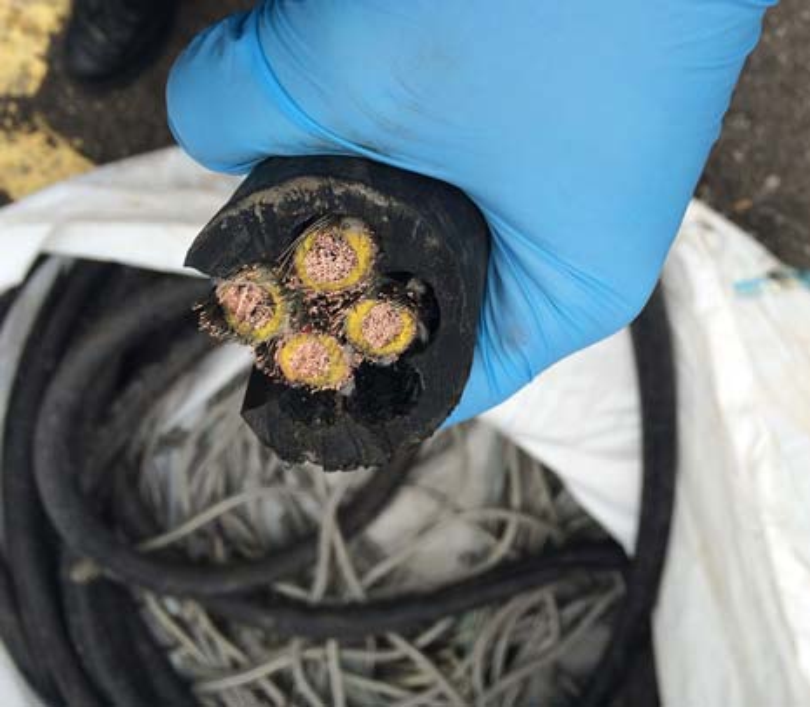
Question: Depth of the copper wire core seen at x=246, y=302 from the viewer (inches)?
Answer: 11.4 inches

